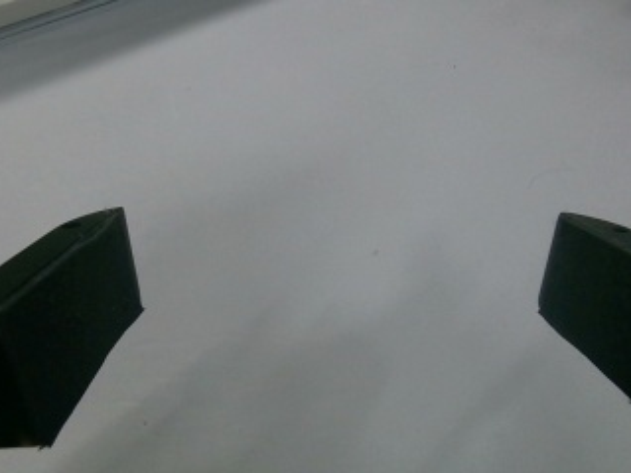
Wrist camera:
The image puts the spot at pixel (x=71, y=298) at a depth of 0.071 m.
Along the depth axis, the spot at pixel (x=519, y=111) lies beyond the spot at pixel (x=190, y=324) by 0.063 m.
Between the spot at pixel (x=269, y=336) and the spot at pixel (x=101, y=62), the object deeper in the scene is the spot at pixel (x=101, y=62).
The Euclidean distance from the spot at pixel (x=190, y=324) to the spot at pixel (x=71, y=298) measures 0.064 m.
Depth-wise, of the spot at pixel (x=202, y=276) and the spot at pixel (x=486, y=115), the nearer is the spot at pixel (x=202, y=276).
distance from the spot at pixel (x=101, y=62) to the spot at pixel (x=486, y=115) is roughly 0.180 m
